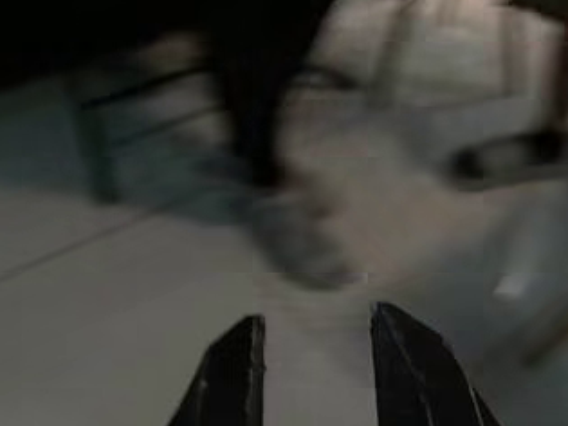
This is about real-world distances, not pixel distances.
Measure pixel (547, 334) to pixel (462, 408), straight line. 99.3 cm
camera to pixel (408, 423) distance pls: 8.4 cm
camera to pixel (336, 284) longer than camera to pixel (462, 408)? yes
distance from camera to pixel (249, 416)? 8.1 cm
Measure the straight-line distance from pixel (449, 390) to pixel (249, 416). 2.3 cm
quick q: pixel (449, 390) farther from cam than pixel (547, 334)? no
